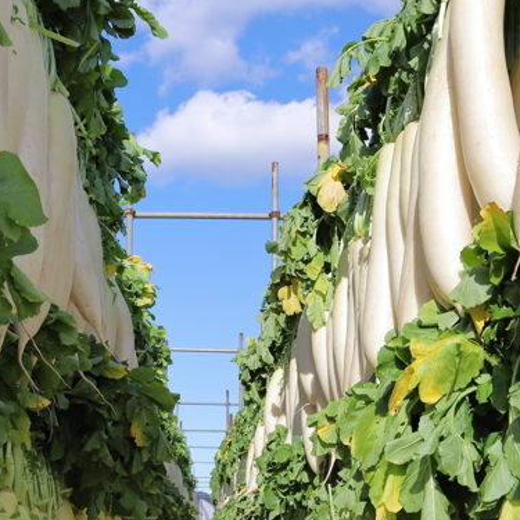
1. The surface at x=119, y=418 — depth in m?
Looking through the camera, the surface at x=119, y=418 is about 2.30m away.
2. Please report the distance between the lens and the wooden pole @ x=322, y=118. Use m.
The wooden pole @ x=322, y=118 has a depth from the camera of 4.49m.
3. How far back from the lens is the surface at x=449, y=501 in m?
The distance from the camera to the surface at x=449, y=501 is 1.54m.
4. Depth of the surface at x=486, y=35 from the viewer in m?
The camera sees the surface at x=486, y=35 at a depth of 1.57m.
5. How far back from the lens is the surface at x=443, y=402 in m?
The estimated depth of the surface at x=443, y=402 from the camera is 1.50m.
